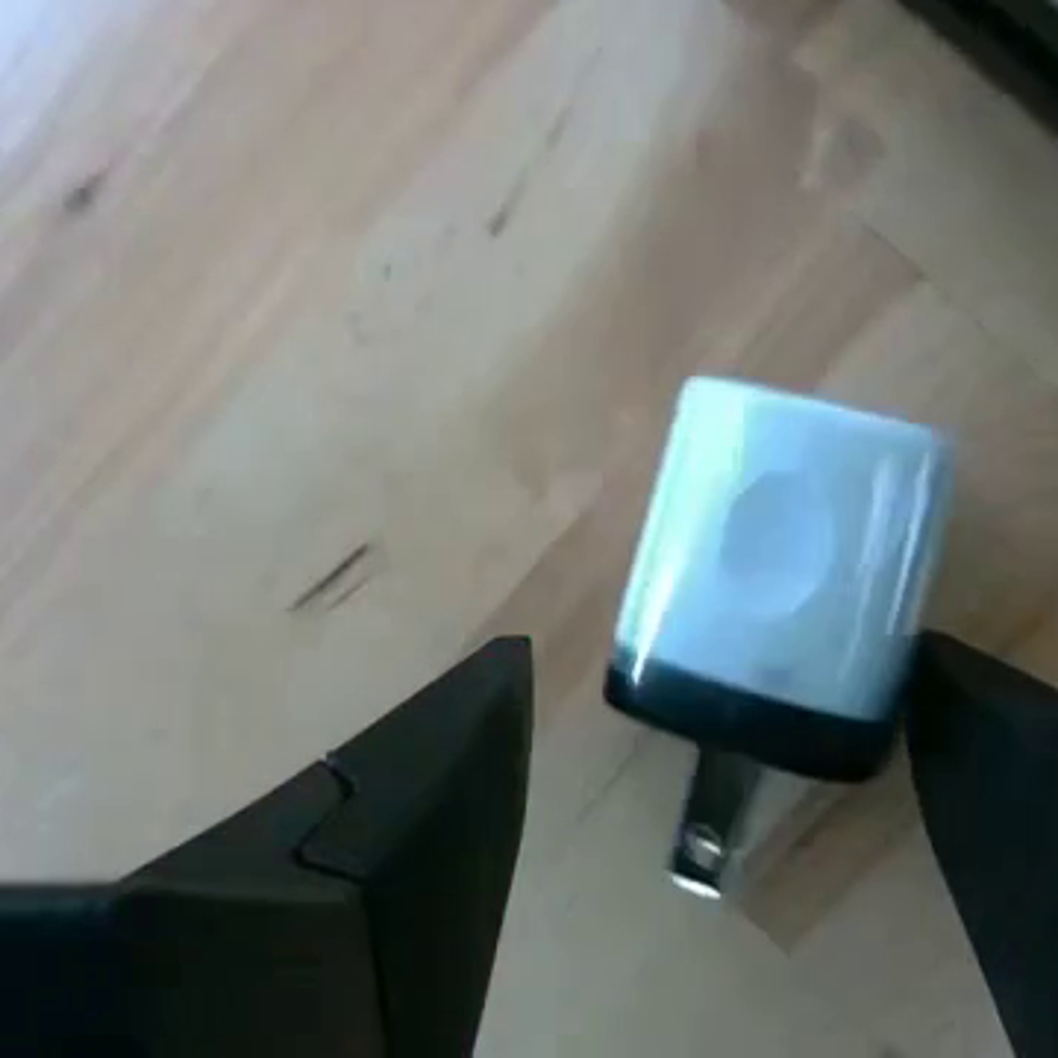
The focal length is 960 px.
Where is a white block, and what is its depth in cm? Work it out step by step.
Location: (780, 589)
Endpoints: (617, 611), (907, 678)
Span in the image = √((907 − 617)² + (678 − 611)²) = 298 px
Physical span ≈ 2.8 cm
Depth = focal length × physical span / span in the image = 960 × 2.8 / 298 = 9.0 cm
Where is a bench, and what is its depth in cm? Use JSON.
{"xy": [151, 351], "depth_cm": 12.4}
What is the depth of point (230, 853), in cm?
6.1
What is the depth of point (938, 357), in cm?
11.5
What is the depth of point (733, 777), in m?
0.116
